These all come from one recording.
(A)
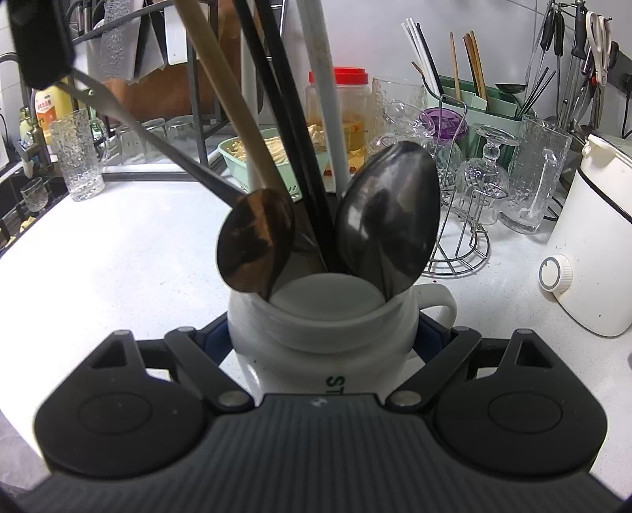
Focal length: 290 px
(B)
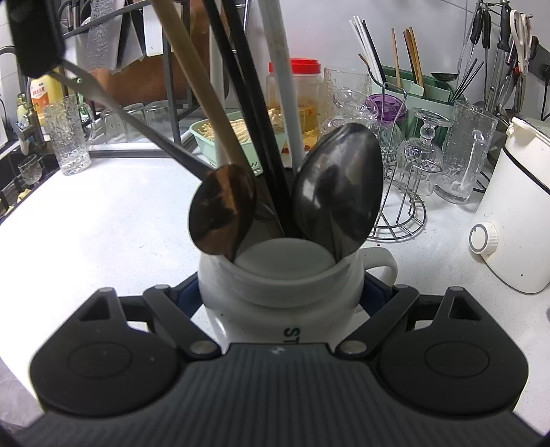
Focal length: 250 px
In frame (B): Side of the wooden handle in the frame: right.
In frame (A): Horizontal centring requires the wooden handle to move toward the left.
